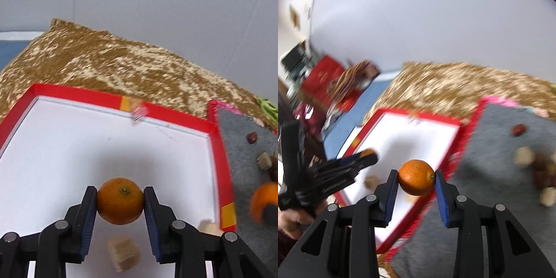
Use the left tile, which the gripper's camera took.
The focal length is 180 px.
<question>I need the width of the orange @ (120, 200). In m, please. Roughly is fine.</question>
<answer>Just about 0.03m.</answer>
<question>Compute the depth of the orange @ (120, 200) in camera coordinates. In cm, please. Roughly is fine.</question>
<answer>That's 10cm.</answer>
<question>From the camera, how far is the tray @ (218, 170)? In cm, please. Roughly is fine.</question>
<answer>The depth is 17cm.</answer>
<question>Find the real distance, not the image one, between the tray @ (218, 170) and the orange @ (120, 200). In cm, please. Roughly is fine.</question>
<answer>Around 13cm, point to point.</answer>
